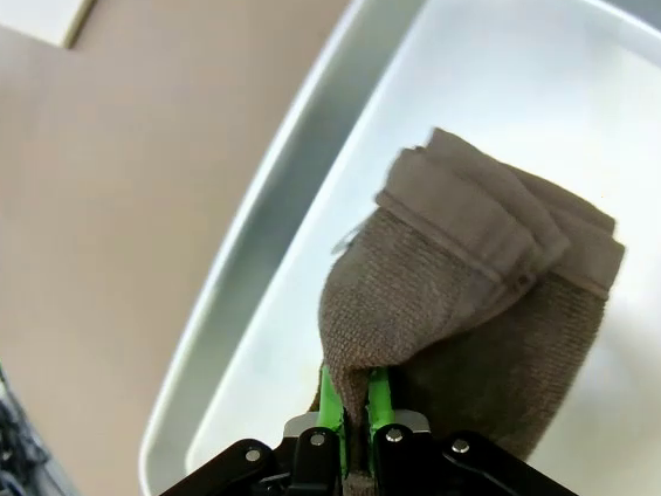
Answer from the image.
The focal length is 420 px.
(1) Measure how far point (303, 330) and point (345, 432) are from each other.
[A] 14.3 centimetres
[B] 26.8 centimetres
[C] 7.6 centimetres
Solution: [C]
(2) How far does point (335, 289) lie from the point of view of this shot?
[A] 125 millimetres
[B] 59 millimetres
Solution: [A]
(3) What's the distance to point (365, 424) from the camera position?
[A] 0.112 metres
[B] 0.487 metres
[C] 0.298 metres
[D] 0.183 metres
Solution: [A]
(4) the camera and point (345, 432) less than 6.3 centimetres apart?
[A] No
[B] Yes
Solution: [A]
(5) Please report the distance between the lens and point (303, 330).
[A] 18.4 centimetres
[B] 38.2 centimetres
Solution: [A]
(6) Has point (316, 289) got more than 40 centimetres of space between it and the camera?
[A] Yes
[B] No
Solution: [B]
